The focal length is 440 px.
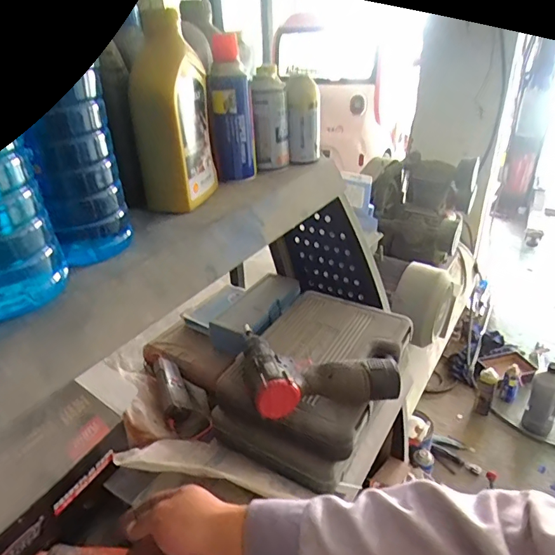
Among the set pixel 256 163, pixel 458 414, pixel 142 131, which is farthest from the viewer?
pixel 458 414

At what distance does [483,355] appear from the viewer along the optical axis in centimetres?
204.2

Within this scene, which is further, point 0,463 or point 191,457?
point 191,457

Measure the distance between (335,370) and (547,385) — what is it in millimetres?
1383

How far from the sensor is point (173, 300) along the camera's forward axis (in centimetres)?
45.7

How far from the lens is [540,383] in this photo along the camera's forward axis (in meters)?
1.640

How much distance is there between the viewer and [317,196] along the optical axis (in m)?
0.671

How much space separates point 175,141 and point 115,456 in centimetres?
38.1

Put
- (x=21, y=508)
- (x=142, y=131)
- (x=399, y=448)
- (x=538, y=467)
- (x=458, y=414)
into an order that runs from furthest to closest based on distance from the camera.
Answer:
1. (x=458, y=414)
2. (x=538, y=467)
3. (x=399, y=448)
4. (x=142, y=131)
5. (x=21, y=508)

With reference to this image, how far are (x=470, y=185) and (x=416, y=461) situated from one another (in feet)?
3.397

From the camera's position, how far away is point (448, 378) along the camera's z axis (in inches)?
77.94

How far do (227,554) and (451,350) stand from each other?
6.371 ft

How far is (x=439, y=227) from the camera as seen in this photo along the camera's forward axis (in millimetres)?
1542

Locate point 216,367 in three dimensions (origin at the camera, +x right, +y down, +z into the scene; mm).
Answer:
(-106, 157, 779)

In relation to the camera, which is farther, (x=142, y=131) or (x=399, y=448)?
(x=399, y=448)

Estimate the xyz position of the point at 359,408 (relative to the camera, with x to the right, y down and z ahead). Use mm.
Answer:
(108, 174, 590)

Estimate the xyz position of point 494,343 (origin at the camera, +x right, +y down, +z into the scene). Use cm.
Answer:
(103.2, 31.2, 211.1)

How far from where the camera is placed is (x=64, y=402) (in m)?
0.524

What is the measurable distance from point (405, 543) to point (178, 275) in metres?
0.312

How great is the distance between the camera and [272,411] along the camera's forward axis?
1.840ft

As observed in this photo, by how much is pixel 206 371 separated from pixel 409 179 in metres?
1.366

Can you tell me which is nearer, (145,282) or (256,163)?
(145,282)

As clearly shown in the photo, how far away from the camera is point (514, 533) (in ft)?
0.976
